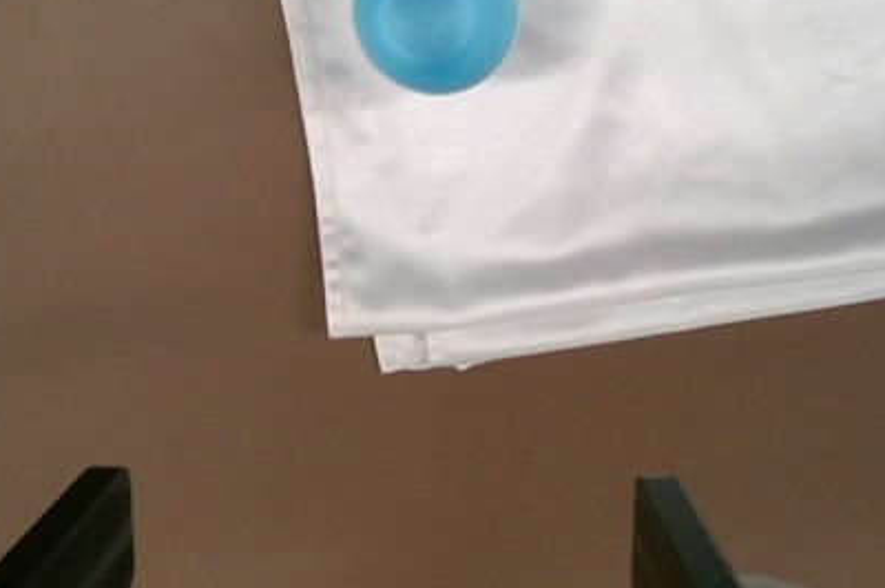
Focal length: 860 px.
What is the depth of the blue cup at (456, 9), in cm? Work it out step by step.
Real size ~ 7.5 cm
Endpoints: (352, 9), (518, 9)
Size in pixels = 518 - 352 = 166 px
Depth = focal length * real size / size in pixels = 860 * 7.5 / 166 = 38.9 cm
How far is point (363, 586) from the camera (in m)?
0.545
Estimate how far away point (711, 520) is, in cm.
52.9
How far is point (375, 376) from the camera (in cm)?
51.4
